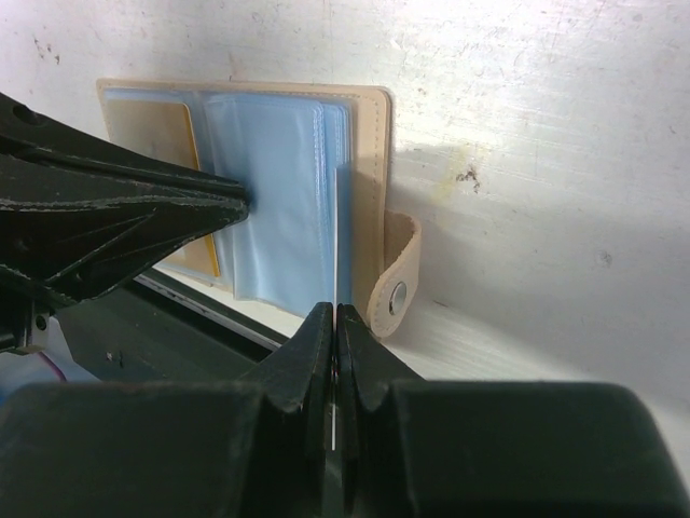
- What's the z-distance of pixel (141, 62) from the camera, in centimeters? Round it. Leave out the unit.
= 19
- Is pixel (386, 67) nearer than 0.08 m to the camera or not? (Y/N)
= N
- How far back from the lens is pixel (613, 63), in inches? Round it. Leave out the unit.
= 4
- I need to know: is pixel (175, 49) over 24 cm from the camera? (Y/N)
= N
